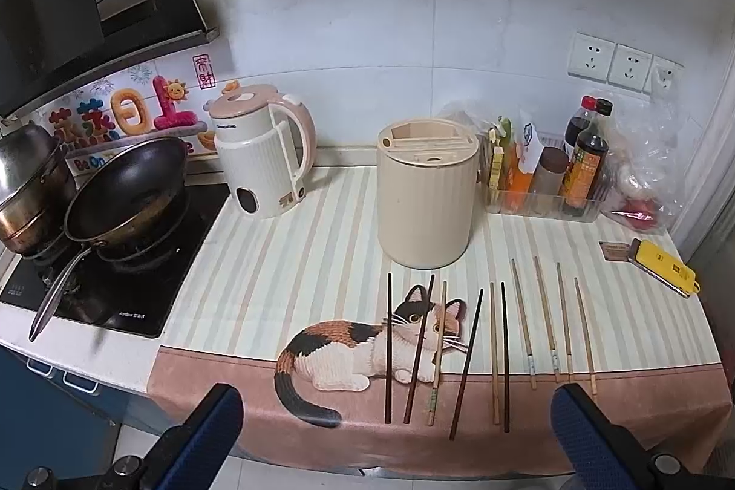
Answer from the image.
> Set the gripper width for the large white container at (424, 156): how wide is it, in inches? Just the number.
5.5
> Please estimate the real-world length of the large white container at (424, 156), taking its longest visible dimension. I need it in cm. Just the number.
23.7
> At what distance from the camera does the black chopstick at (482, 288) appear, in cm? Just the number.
57.1
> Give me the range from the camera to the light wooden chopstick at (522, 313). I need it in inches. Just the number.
21.2
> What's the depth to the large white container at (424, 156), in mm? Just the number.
458
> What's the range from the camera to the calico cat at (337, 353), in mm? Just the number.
508
